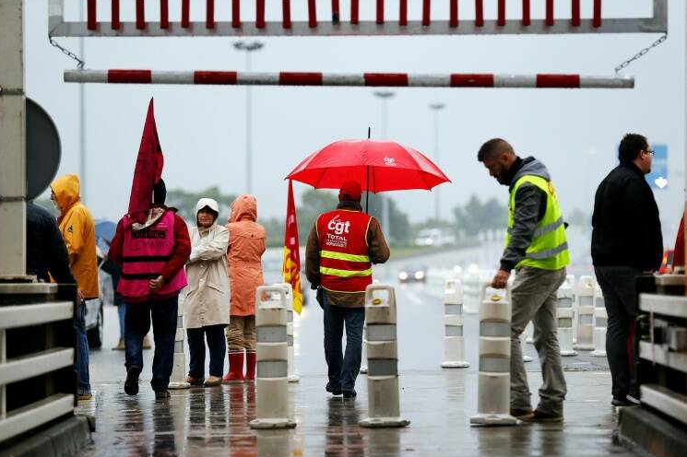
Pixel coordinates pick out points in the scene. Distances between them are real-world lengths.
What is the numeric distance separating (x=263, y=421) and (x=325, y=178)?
521 cm

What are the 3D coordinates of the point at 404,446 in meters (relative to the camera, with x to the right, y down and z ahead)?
(0.40, 1.43, 9.54)

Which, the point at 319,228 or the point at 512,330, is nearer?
the point at 512,330

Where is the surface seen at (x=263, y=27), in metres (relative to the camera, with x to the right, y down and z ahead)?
(-0.64, -1.60, 11.54)

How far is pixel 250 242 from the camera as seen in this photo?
15.9 meters

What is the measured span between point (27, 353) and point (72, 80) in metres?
3.52

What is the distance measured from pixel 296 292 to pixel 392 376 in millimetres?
6706

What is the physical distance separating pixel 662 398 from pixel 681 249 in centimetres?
301

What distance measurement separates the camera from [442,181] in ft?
49.1

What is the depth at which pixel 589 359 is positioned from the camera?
18.4 metres

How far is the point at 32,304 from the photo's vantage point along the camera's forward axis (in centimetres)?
910

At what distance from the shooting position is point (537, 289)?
10.8 metres

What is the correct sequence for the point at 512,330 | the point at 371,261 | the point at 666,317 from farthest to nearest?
the point at 371,261, the point at 512,330, the point at 666,317

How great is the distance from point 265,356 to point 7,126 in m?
2.57

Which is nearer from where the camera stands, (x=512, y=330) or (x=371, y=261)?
(x=512, y=330)

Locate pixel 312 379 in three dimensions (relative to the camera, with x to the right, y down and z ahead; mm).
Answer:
(-350, 1682, 16201)

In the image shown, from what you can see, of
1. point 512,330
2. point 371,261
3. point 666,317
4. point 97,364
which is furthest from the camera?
point 97,364

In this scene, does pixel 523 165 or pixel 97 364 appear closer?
pixel 523 165

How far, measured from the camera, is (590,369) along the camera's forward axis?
16.6 meters

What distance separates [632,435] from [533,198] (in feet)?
6.66

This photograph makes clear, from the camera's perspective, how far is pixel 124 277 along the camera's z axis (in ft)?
43.6

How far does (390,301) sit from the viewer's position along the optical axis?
10.6m

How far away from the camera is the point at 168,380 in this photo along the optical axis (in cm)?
1356
